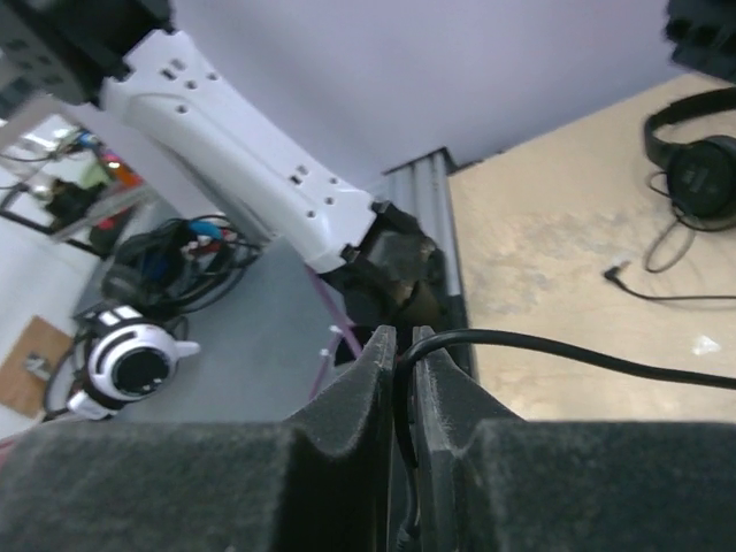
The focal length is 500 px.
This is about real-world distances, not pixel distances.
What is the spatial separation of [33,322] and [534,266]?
2697mm

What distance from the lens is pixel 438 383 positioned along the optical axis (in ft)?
0.314

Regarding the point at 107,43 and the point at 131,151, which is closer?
the point at 107,43

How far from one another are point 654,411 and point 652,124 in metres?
0.295

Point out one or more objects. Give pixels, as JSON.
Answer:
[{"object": "cable", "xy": [626, 369]}]

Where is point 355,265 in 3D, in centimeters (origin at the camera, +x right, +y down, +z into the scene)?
(-0.8, -0.8, 38.0)

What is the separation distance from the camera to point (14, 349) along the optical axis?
239.8 centimetres

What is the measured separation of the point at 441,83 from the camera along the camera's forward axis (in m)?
0.622

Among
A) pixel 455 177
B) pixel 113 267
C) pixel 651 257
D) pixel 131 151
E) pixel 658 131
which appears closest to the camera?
pixel 651 257

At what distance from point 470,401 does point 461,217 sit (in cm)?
52.3

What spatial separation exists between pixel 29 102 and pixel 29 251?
2.015m

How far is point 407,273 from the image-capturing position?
40.5 centimetres

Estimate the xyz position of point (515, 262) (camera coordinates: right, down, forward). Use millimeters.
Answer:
(152, -14, 503)

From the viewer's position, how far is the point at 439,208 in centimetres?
62.1

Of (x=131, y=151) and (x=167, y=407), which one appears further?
(x=131, y=151)

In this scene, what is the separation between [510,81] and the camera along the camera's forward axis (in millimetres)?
614

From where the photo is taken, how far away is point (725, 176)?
37.5 centimetres

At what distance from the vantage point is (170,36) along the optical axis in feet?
1.135
